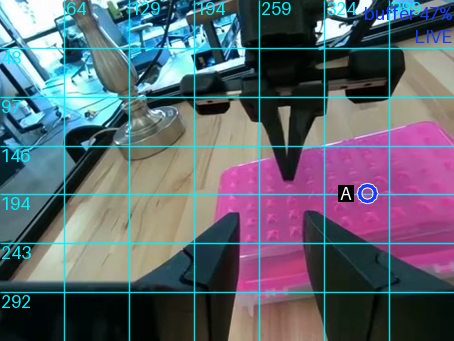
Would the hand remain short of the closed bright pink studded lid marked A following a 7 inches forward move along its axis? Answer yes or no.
no

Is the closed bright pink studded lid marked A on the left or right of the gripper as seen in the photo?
right

